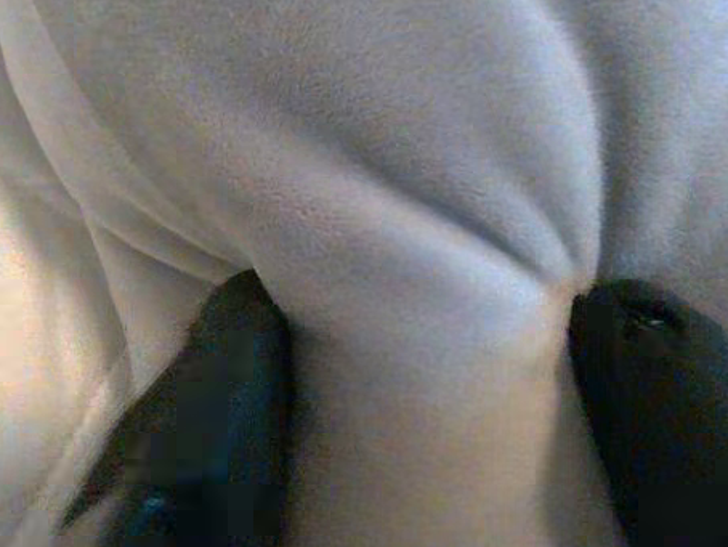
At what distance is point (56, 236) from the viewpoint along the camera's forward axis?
4.88 inches

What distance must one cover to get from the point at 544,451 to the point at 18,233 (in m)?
0.100

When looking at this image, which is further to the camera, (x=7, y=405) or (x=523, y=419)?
(x=7, y=405)

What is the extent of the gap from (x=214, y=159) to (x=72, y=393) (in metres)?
0.064

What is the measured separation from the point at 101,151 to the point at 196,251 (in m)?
0.019

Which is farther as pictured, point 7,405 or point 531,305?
point 7,405

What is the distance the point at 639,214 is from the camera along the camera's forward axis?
84 millimetres

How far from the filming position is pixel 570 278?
0.083m

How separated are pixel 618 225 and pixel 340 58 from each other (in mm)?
43

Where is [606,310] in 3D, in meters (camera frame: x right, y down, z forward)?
(0.029, 0.004, 0.077)

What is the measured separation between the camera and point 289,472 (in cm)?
8.3

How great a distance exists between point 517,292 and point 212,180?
39mm

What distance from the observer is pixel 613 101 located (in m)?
0.077

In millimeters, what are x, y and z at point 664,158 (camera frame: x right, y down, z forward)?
(38, -15, 80)

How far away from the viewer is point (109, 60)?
7.3 centimetres

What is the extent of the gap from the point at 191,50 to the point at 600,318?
56 millimetres

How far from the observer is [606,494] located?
8.1 cm

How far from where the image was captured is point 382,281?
74 millimetres

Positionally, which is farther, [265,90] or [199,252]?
[199,252]

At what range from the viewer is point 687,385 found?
68 millimetres

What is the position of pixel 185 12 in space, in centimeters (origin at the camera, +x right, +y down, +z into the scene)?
(-1.9, -2.7, 6.8)
